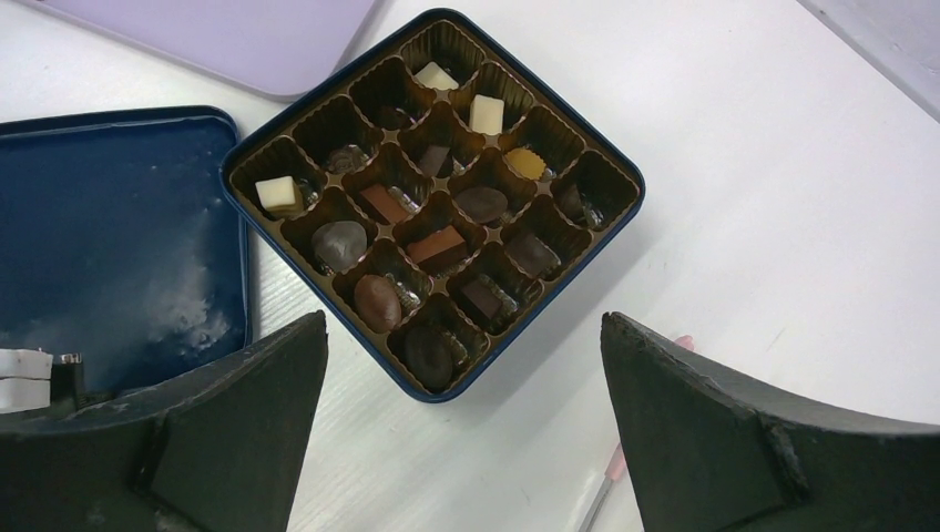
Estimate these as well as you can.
Query: Trimming one side off the image so that the dark blue lid stays in, which side goes, the left or right?
Result: Right
Query: Which image half, right or left, should the arm drop a lid in so it is on the other side from the dark blue lid?
Result: Right
